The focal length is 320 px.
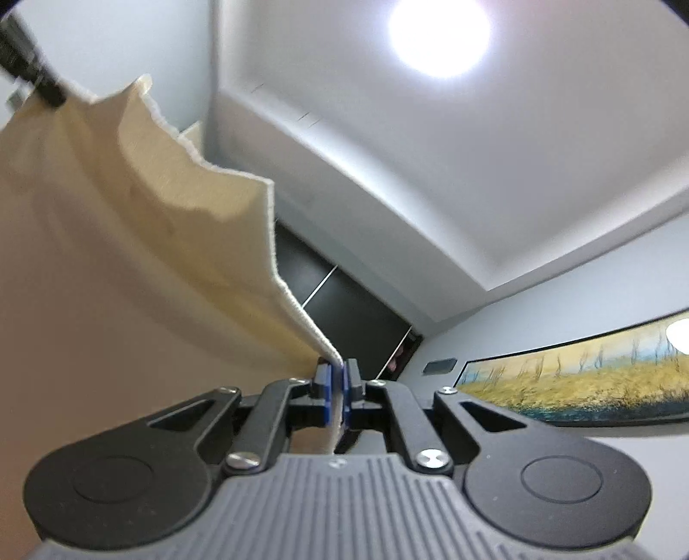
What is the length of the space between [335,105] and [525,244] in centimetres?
163.6

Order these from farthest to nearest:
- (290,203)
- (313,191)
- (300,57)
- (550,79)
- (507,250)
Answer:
(290,203) > (313,191) > (507,250) > (300,57) > (550,79)

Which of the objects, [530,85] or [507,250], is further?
[507,250]

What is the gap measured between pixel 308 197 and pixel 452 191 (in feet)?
4.093

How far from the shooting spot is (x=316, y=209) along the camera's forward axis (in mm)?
2760

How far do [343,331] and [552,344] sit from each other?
185.0 cm

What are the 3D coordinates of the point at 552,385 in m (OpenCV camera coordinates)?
(0.908, 0.408, 1.120)

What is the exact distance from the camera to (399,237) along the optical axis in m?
2.391

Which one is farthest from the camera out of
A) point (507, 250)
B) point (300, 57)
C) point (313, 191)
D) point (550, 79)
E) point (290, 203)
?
point (290, 203)

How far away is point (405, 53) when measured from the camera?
142.4 centimetres

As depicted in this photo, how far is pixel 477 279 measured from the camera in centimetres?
221.7

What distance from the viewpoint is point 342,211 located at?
2.558m

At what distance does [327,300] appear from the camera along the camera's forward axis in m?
2.902

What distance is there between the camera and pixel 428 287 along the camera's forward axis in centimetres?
265.4

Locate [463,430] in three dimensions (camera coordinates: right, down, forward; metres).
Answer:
(0.029, 0.033, 0.067)

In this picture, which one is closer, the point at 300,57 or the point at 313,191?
the point at 300,57

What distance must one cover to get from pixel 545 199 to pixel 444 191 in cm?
71.0

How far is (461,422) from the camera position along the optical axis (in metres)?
0.070

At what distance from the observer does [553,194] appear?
4.992 ft

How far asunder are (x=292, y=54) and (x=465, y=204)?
1.617 metres

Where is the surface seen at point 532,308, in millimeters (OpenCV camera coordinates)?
(1156, 107, 1692)

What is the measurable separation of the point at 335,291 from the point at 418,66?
2012 mm

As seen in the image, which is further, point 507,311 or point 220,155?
point 220,155
